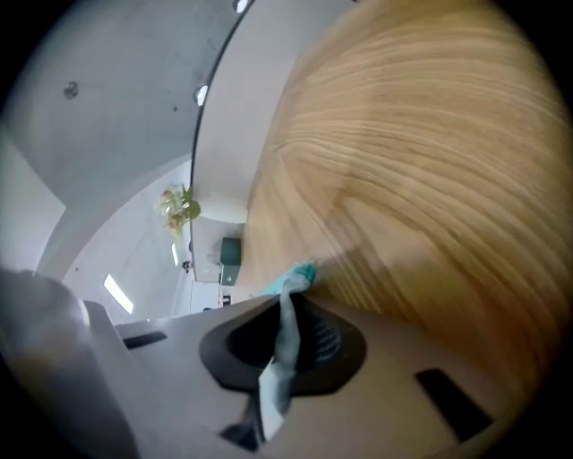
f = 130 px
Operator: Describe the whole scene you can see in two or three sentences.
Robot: A wood-grained surface fills the right side of the view, and a gripper with dark tips reaches in from the bottom with a soft-looking teal and whitish item at its tips. To the left is a pale room, tilted in the view, with a plant, a dark green box-like object and bright lights. The image has a strong wide-angle distortion with dark corners.
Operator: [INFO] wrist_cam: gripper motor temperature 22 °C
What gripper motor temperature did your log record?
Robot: The log recorded a gripper motor temperature of 22 °C.
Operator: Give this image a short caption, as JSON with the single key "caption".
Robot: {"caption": "Gripper with a teal and whitish item at its tips beside a wood-grained surface"}
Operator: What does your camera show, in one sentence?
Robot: It shows a wide-angle view of a gripper with a teal and whitish item at its tips, next to a wood-grained surface in a pale room.
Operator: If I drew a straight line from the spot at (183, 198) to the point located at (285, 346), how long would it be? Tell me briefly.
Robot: Approximately 478 mm.
